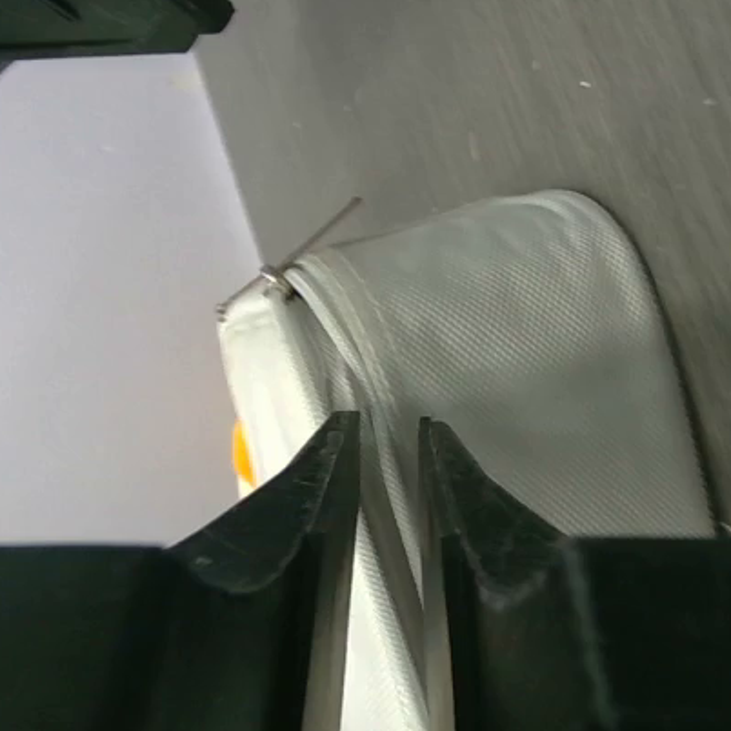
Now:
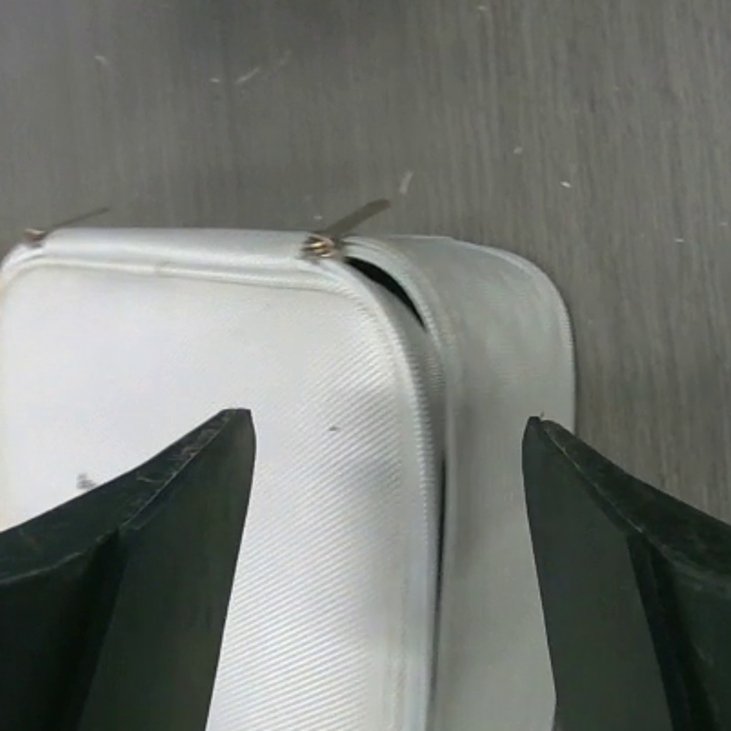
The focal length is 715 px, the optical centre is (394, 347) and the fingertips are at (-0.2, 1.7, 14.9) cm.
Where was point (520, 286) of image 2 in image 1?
[533, 237]
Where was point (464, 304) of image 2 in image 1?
[400, 298]
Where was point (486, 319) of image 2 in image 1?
[442, 302]
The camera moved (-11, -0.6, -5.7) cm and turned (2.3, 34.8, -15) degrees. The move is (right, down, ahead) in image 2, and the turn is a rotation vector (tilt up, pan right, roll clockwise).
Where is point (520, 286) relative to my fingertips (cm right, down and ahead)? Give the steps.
In image 1: (533, 237)
Lens distortion: small
Corrected for the turn = (533, 237) rotated by (-2.3, -34.8, 15) degrees = (107, 243)
Parallax in x = 107 - 520 = -413 px
Pixels from centre = 107 - 394 = -287 px
Depth = (focal length * move right - pixels from centre * move ahead) / parallax = (715 * (-11) - (-287) * (-5.7)) / (-413) = (-7865 - 1635.9) / (-413) = -9500.9 / (-413) = 23.0 cm
Right of the camera = (x - centre x) * depth / focal length = (520 - 394) * 23.0 / 715 = 4.1 cm
Down from the camera = (y - centre y) * depth / focal length = (286 - 347) * 23.0 / 715 = -2.0 cm
Offset = (right, down, depth) - fingertips = (4.1, -2.0, 23.0) - (-0.2, 1.7, 14.9) = (4.3, -3.7, 8.1) cm
Would the fingertips close on that exact spot? no
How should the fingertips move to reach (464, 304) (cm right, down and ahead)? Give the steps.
In image 1: (400, 298)
Lens distortion: small
Corrected for the turn = (400, 298) rotated by (-2.3, -34.8, 15) degrees = (-75, 258)
Parallax in x = -75 - 464 = -539 px
Pixels from centre = -75 - 394 = -469 px
Depth = (focal length * move right - pixels from centre * move ahead) / parallax = (715 * (-11) - (-469) * (-5.7)) / (-539) = (-7865 - 2673.3) / (-539) = -10538.3 / (-539) = 19.6 cm
Right of the camera = (x - centre x) * depth / focal length = (464 - 394) * 19.6 / 715 = 1.9 cm
Down from the camera = (y - centre y) * depth / focal length = (304 - 347) * 19.6 / 715 = -1.2 cm
Offset = (right, down, depth) - fingertips = (1.9, -1.2, 19.6) - (-0.2, 1.7, 14.9) = (2.1, -2.9, 4.7) cm
Would the fingertips close on that exact spot? no
